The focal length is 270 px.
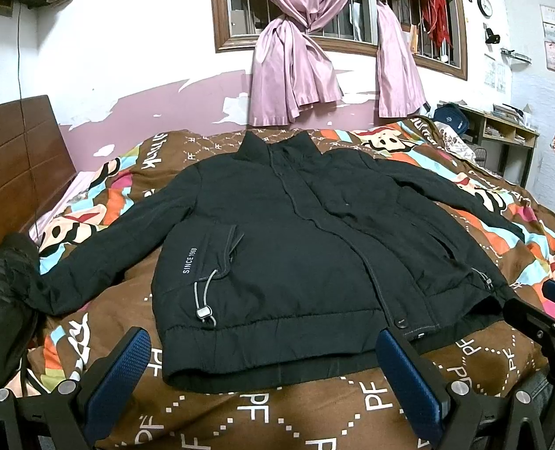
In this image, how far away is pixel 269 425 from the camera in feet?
0.540

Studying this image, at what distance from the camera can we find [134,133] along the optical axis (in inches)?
45.30

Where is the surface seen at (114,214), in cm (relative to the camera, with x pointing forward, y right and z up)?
(65.1, -45.1, 3.9)

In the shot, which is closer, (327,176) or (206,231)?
(206,231)

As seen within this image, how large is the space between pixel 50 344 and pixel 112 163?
0.859 m

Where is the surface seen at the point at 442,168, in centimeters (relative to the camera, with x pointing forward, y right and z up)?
(95.0, 68.3, 25.0)

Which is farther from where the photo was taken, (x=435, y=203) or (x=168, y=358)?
(x=435, y=203)

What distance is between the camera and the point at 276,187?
0.601 metres

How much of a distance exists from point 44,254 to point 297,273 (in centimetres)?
61.5

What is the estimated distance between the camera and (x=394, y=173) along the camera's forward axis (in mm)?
621

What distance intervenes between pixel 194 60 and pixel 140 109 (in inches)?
13.74

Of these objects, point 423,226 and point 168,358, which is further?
point 423,226

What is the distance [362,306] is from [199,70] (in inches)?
50.10

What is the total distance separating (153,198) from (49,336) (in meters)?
0.376

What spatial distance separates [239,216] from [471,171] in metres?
1.121

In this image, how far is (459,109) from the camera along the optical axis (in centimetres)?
130.4

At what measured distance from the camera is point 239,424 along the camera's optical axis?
16.6 centimetres

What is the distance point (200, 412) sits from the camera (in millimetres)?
166

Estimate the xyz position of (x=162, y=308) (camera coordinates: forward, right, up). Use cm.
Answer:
(20.3, -9.6, -6.8)

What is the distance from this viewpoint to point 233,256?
0.876ft

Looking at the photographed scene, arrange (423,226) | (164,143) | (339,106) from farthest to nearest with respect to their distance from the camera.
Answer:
(339,106) → (164,143) → (423,226)

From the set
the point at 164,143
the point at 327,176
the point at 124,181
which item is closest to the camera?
the point at 327,176

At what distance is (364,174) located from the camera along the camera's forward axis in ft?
2.045
